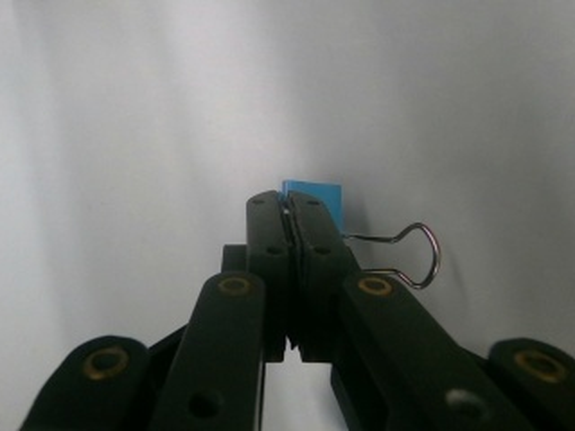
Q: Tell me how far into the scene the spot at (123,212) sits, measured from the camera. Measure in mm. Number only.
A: 154
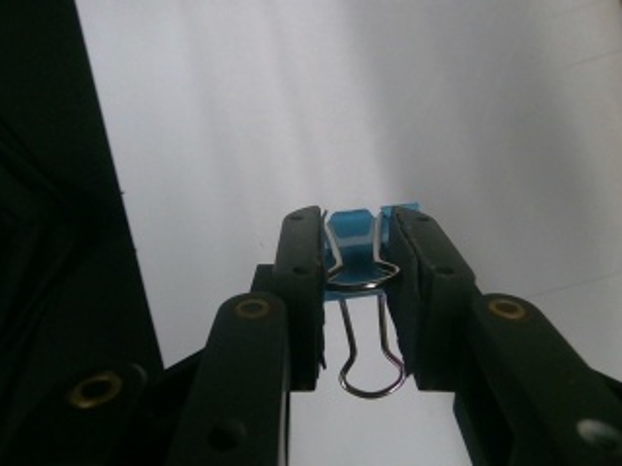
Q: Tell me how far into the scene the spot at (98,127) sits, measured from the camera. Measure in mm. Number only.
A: 349
